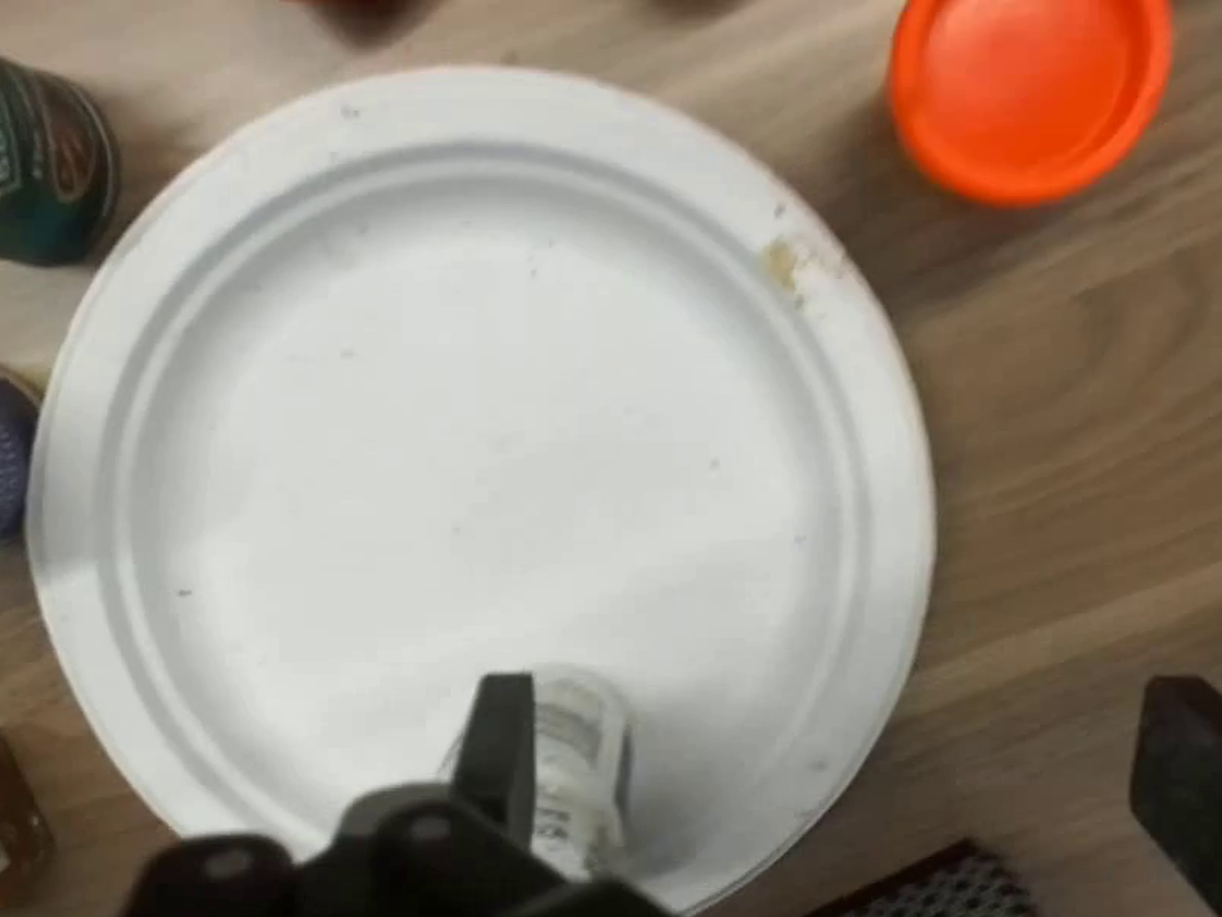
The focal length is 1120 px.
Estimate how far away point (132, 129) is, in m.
0.27
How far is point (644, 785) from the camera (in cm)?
30.2
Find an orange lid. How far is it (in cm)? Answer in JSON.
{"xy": [1028, 78], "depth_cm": 21.3}
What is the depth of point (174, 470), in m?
0.28
